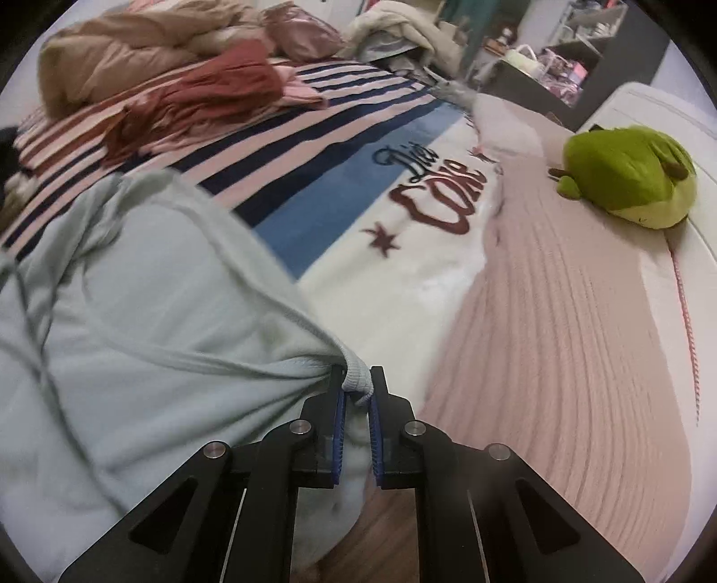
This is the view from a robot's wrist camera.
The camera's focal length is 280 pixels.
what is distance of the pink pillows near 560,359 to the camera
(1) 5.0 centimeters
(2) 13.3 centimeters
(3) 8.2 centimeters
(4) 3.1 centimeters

2

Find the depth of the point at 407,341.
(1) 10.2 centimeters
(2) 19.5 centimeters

2

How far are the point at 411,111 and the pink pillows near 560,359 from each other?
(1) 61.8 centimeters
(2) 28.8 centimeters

1

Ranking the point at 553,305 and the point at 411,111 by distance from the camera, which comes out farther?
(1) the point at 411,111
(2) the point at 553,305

1

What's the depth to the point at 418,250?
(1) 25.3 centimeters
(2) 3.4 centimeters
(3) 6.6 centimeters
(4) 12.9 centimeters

1

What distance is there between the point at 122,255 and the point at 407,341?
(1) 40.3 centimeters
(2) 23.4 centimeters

2

